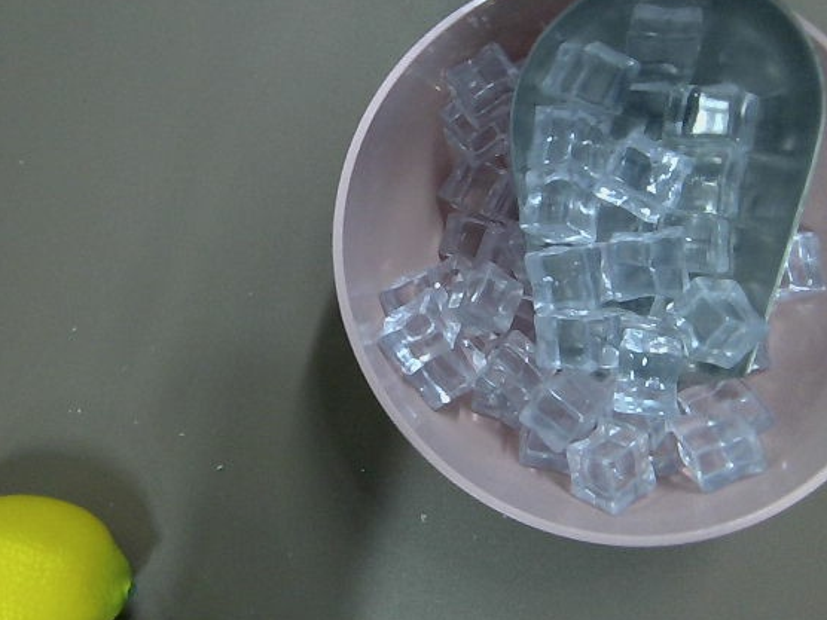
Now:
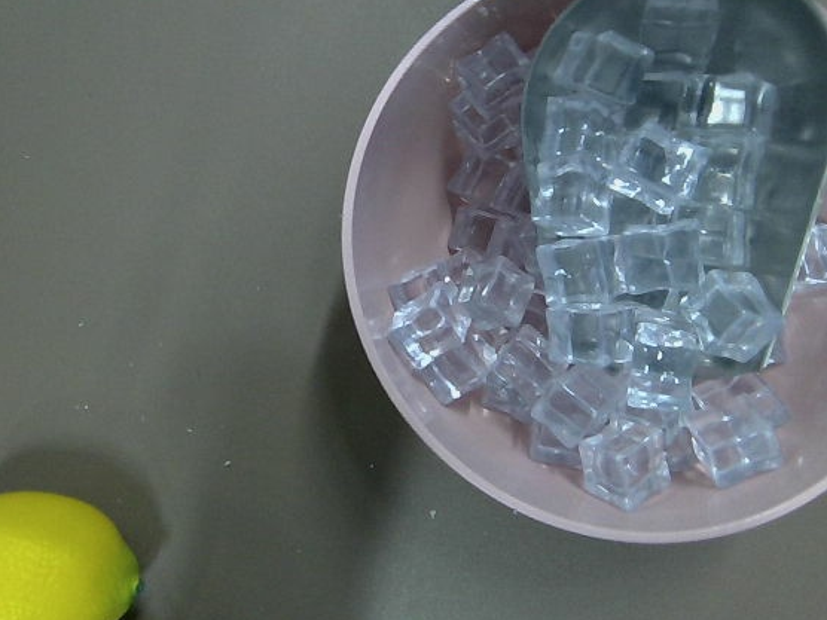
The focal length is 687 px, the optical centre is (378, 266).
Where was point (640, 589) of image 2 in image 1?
[628, 592]
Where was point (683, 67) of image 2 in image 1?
[669, 78]
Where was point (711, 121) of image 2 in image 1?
[696, 130]
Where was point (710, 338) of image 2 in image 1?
[694, 344]
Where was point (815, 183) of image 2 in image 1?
[797, 192]
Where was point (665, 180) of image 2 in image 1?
[651, 189]
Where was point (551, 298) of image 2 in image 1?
[539, 304]
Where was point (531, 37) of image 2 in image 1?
[520, 47]
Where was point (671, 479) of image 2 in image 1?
[657, 483]
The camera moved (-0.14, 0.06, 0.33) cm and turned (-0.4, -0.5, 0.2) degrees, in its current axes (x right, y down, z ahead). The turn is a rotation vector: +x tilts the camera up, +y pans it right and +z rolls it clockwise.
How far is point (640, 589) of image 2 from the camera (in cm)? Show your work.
Same point in image 1: (628, 592)
Lens distortion: small
With the camera's turn undone = (628, 592) rotated by (0.4, 0.5, -0.2) degrees = (635, 586)
Parallax in x = 635 − 640 = -5 px, too small to triangulate
Depth ≈ 31.0 cm
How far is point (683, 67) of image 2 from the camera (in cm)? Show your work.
Same point in image 1: (669, 78)
Lens distortion: small
With the camera's turn undone = (669, 78) rotated by (0.4, 0.5, -0.2) degrees = (676, 71)
Parallax in x = 676 − 683 = -7 px, too small to triangulate
Depth ≈ 24.1 cm
